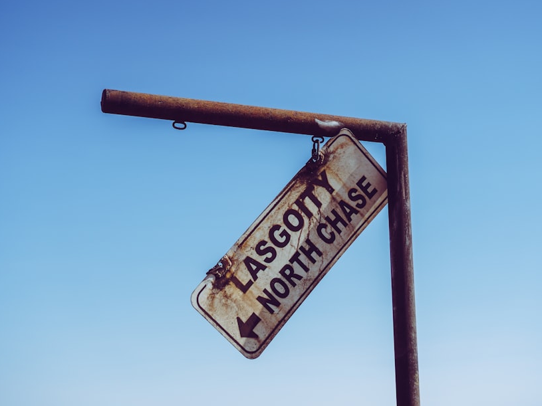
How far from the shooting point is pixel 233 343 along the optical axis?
2232 mm

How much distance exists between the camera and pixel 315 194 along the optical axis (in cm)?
241

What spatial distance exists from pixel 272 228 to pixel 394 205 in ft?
1.87

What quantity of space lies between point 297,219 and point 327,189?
20 centimetres

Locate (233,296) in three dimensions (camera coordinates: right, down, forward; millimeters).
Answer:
(-156, 392, 2257)

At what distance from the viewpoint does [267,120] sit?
2.39 metres

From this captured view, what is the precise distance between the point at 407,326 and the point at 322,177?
76 centimetres

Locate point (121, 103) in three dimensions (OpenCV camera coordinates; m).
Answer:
(-0.62, -0.41, 2.26)

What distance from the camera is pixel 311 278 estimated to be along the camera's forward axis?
233 centimetres

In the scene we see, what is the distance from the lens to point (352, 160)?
8.09ft

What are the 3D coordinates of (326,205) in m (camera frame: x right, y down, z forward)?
(0.25, 0.01, 2.41)

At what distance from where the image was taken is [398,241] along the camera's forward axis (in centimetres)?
238

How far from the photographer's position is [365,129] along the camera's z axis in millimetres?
2516

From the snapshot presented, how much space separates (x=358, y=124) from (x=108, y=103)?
1.12 meters

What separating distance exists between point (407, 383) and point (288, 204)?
92 cm

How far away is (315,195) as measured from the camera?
240cm

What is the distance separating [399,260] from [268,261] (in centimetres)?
59

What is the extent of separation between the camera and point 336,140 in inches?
97.0
